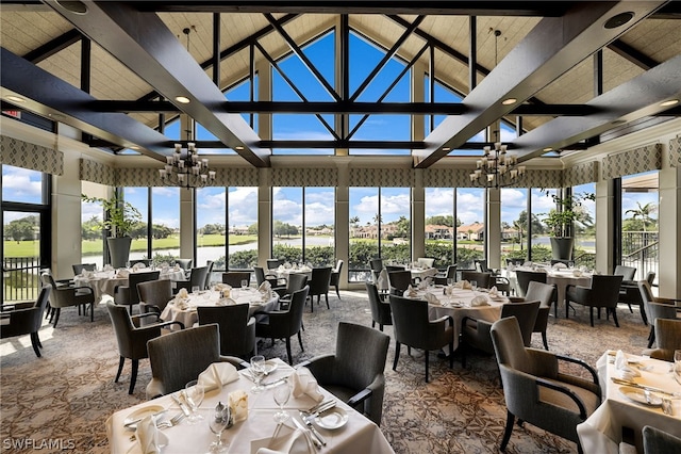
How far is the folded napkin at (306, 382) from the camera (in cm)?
167.8
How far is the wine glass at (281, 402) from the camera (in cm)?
153.5
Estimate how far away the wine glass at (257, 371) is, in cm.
186.3
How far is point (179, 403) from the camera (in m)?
1.58
